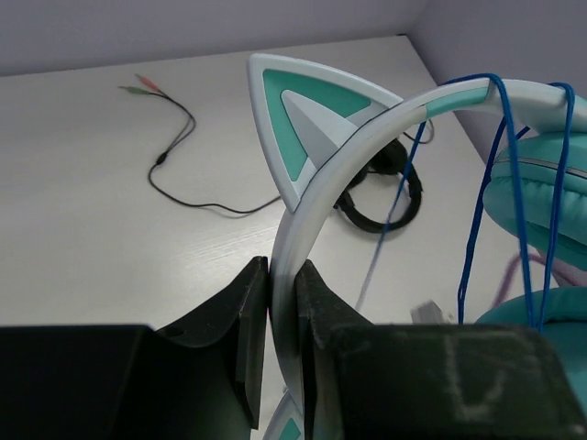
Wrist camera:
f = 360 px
Question: How far off is the spot at (286,125) from whoever took this picture in cm? Leave out the unit.
Answer: 11.6

Question: does the spot at (347,16) sit further than 140 centimetres away from the lens
Answer: nope

Question: Find the distance between the spot at (205,309) and the spot at (437,22). Use cm. Leave out the unit.
Answer: 89.9

